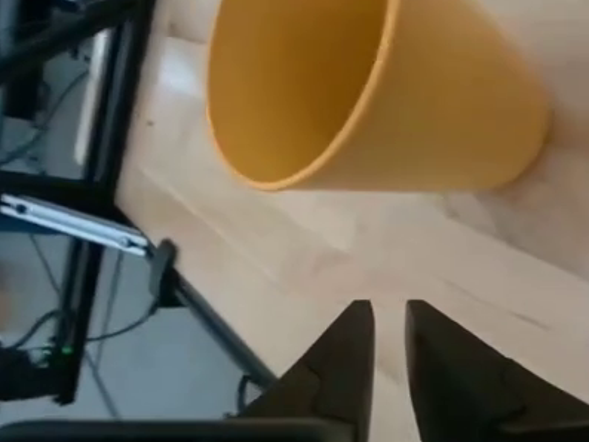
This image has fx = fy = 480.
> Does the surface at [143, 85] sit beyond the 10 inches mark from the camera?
yes
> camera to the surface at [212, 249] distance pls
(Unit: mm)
about 406 millimeters
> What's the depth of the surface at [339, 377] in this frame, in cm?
about 7 centimeters
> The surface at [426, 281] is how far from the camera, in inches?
about 9 inches
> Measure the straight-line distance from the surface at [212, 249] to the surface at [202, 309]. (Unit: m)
about 0.05 meters
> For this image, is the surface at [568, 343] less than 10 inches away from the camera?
yes
